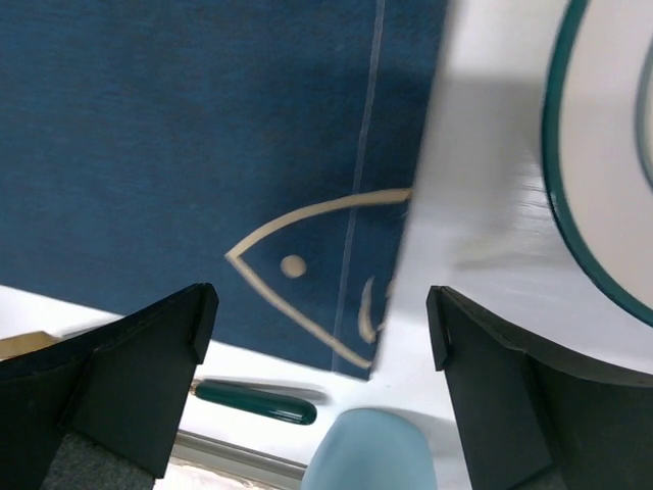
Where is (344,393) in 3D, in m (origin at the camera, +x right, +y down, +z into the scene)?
(0.005, 0.086, 0.226)

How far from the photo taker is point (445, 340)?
134 mm

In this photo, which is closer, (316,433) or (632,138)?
(632,138)

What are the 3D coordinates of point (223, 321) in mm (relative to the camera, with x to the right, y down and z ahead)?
(-59, 42, 211)

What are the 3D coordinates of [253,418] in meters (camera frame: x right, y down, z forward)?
(-0.056, 0.120, 0.272)

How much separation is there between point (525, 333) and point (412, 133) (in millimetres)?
68

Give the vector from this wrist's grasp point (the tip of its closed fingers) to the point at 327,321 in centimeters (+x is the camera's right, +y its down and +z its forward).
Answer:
(0.2, 1.8, 4.1)

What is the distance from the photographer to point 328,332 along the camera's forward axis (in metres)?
0.195

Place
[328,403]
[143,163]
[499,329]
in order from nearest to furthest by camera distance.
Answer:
1. [499,329]
2. [143,163]
3. [328,403]

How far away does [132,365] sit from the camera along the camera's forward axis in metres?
0.095

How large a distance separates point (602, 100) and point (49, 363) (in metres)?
0.146

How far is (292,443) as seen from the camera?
282mm

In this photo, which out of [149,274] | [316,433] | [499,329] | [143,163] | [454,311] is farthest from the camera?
[316,433]

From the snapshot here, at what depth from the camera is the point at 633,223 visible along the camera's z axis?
0.414 ft

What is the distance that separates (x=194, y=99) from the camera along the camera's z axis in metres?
0.139

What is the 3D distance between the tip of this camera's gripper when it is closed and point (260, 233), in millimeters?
39

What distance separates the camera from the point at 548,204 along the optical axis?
0.130 m

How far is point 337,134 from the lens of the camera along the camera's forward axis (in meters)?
0.133

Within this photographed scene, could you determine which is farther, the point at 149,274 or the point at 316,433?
the point at 316,433

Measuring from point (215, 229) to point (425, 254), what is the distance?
8.9 cm

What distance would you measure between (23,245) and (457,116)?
0.232 meters

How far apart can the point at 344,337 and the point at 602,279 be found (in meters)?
0.111

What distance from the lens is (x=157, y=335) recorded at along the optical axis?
0.108 meters

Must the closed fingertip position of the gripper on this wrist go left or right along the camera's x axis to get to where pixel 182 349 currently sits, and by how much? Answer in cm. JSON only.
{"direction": "left", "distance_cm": 4.2}

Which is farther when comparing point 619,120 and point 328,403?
point 328,403

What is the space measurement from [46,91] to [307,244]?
11.7cm

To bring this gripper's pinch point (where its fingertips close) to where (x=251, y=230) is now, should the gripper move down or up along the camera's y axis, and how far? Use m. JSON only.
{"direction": "up", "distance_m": 0.024}
